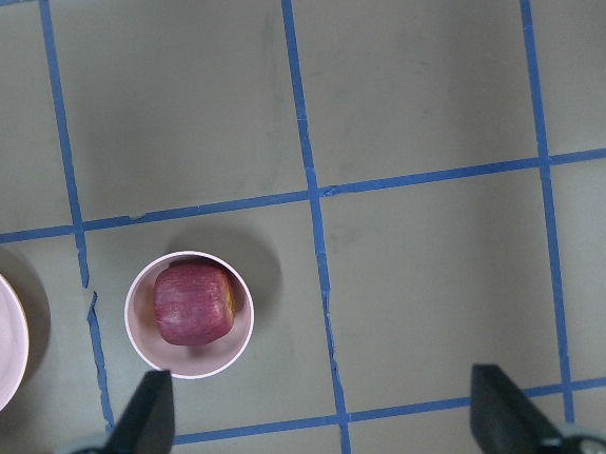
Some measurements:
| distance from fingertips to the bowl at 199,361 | 355mm. |
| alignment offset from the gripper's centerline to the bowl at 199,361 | 97mm to the left, then 134mm down. |
